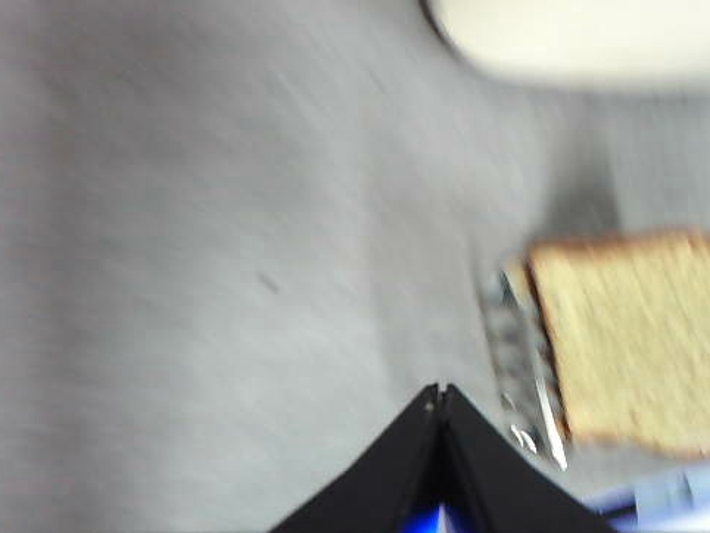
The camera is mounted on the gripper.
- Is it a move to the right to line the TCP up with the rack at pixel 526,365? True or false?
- true
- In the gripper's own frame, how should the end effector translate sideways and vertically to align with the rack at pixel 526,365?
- right 0.047m, then down 0.105m
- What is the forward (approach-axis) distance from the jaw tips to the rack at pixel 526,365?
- 0.209m
